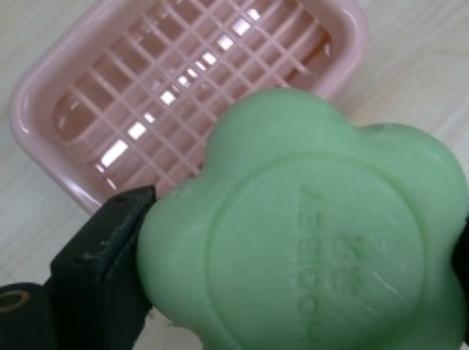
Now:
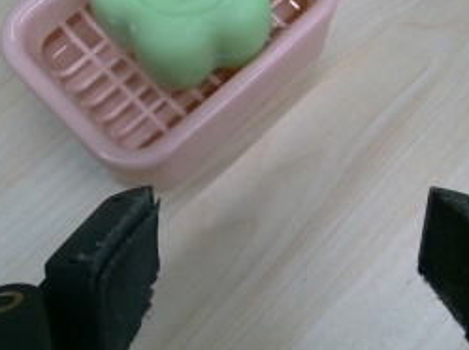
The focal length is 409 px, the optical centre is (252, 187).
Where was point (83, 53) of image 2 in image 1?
[95, 115]
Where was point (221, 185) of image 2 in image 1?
hidden
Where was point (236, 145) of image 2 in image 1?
hidden
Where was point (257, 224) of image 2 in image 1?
hidden
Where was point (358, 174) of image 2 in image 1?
hidden
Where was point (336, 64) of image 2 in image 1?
[362, 104]
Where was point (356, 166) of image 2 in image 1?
hidden
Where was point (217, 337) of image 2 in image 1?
out of view
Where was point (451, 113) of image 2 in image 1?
out of view
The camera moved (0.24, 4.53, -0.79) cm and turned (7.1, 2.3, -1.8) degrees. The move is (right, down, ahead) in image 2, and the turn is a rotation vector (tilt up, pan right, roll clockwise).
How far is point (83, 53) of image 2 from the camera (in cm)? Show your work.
In image 1: (95, 115)
Lens distortion: small
With the camera's turn undone = (95, 115) rotated by (-7.1, -2.3, 1.8) degrees = (80, 161)
Parallax in y = 161 - 53 = 108 px
Pixels from centre = 161 - 187 = -26 px
Depth = (focal length · move down - pixels from centre · move ahead) / parallax = (409 · 4.53 - (-26) · (-0.79)) / 108 = (1852.77 - 20.54) / 108 = 1832.23 / 108 = 17.0 cm
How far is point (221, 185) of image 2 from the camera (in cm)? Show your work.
In image 1: hidden, so can't triangulate
Depth ≈ 17.7 cm
